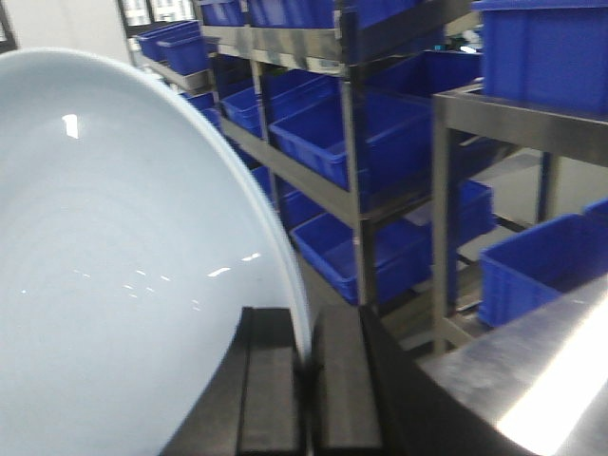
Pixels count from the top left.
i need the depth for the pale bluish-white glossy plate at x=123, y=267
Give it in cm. 16.1 cm
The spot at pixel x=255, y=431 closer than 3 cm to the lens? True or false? false
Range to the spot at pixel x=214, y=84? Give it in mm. 2280 mm
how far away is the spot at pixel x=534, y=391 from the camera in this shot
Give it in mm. 319 mm
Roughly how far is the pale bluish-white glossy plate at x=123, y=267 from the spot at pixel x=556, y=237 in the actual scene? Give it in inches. 45.3 in
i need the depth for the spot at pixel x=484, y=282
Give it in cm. 101.5 cm
